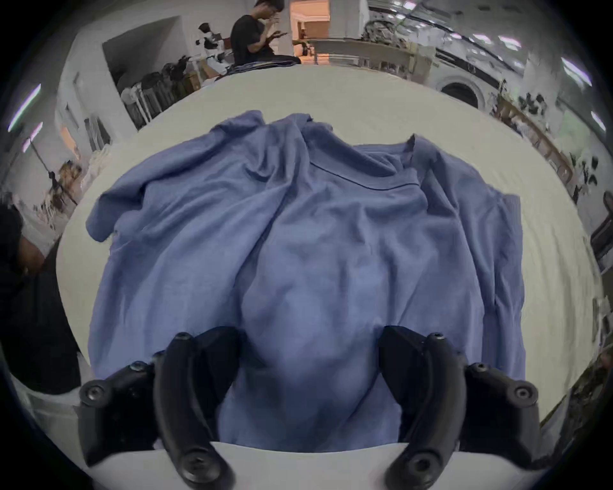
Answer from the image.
What depth does the camera see pixel (246, 89) at? A rough figure will do. Write numbers in words. thirty-two centimetres
For this image, determine the depth of pixel (429, 105). A rough figure will do. Write numbers in words. thirty-two centimetres
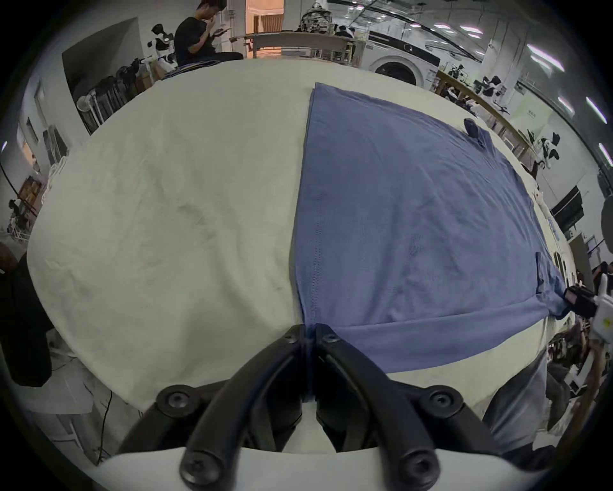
What depth does the camera see pixel (394, 141) at? A rough figure will do. Write numbers in words. twenty-three centimetres
For this image, determine the depth of pixel (281, 151). A rough figure will do. Write numbers in words. nineteen centimetres
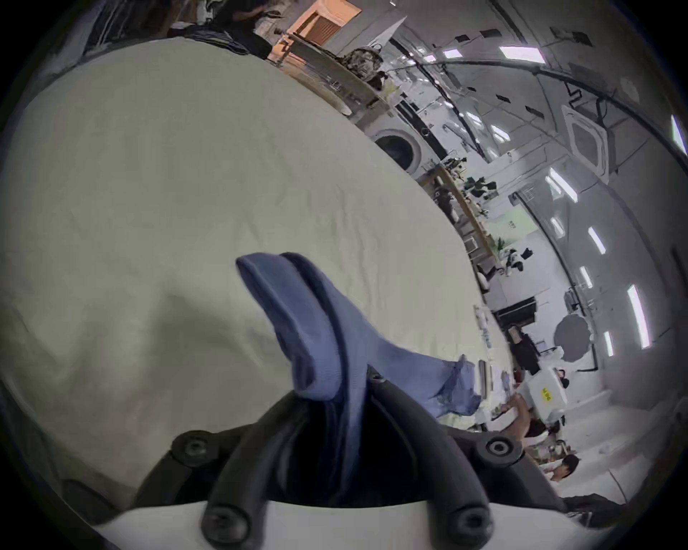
What depth does the camera see pixel (406, 280) at? A rough figure will do. Write numbers in words. forty-five centimetres
For this image, determine the depth of pixel (287, 384). A rough figure will do. Write numbers in words. nineteen centimetres
